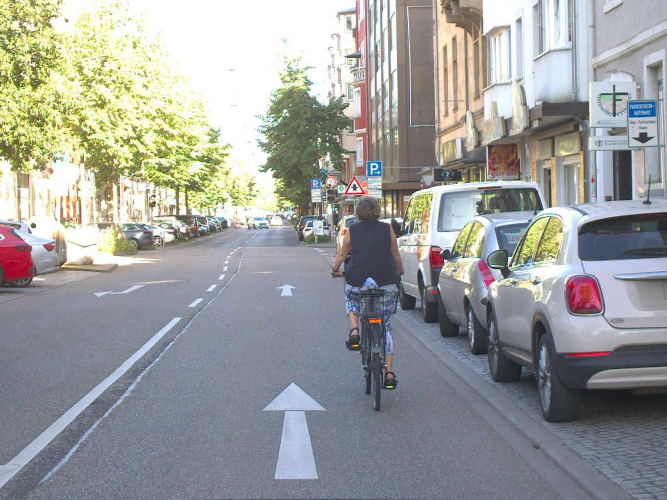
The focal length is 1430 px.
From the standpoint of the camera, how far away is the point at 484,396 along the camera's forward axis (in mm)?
12266

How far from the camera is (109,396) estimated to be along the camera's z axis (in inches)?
473

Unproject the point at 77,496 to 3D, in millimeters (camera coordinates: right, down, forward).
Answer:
(-1419, 1358, 7905)

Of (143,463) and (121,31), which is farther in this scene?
(121,31)

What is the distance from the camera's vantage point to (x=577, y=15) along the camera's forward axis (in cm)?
3031

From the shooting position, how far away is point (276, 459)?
29.7 feet

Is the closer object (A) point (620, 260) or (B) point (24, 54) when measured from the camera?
(A) point (620, 260)

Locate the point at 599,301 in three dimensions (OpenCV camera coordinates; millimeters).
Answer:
(1856, 357, 10004)

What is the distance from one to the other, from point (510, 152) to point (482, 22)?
32.5ft

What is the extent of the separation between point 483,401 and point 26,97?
28679 millimetres

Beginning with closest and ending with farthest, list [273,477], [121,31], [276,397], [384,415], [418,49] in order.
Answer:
[273,477] → [384,415] → [276,397] → [121,31] → [418,49]

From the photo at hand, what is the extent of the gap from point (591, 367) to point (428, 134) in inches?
2628

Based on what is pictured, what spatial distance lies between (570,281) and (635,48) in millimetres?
16916

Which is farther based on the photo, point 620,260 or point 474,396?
point 474,396

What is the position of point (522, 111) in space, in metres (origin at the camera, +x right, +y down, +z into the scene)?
(5.01, -3.64, 37.87)

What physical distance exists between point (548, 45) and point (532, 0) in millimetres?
2605

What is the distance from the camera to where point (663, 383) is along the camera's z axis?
972cm

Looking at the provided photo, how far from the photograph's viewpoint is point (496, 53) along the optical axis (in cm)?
4443

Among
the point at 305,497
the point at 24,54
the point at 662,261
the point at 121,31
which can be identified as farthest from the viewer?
the point at 121,31

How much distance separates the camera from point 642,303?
9776 mm

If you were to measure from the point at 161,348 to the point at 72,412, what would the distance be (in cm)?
535

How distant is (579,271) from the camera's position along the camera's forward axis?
10.2 metres

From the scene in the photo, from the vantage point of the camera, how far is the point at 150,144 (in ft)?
243
